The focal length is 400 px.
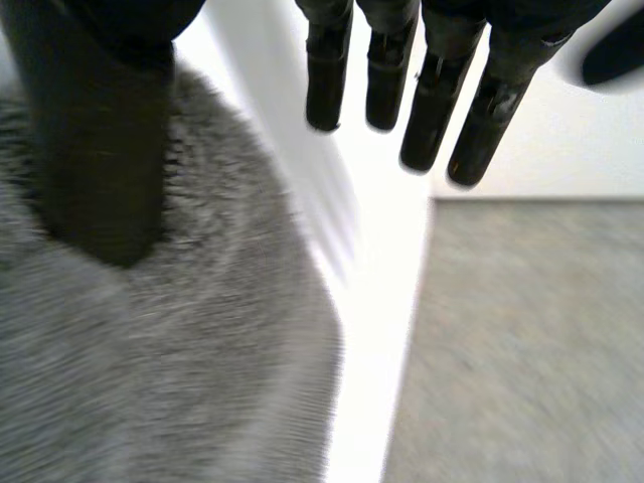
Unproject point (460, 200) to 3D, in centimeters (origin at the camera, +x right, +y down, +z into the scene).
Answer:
(30.7, -8.1, 85.6)

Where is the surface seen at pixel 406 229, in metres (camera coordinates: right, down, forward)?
(0.151, -0.014, 0.683)

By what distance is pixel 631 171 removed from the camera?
0.68 metres

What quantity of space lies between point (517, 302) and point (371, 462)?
0.36 m

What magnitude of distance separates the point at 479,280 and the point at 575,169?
0.853ft

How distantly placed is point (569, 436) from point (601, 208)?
42.7cm

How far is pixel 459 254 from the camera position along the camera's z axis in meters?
0.78

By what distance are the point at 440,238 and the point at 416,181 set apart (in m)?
0.14

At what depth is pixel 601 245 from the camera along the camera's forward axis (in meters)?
0.69

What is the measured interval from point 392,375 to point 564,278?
1.128ft

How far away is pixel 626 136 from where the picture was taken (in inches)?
24.71

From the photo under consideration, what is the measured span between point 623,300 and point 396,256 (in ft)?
1.20

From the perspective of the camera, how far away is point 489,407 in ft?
1.94

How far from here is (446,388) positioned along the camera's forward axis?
627mm

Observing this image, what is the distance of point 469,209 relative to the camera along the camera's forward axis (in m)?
0.84

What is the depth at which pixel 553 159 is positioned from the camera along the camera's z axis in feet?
2.30

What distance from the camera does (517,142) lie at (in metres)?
0.69

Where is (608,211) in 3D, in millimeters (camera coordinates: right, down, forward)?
(538, -49, 729)
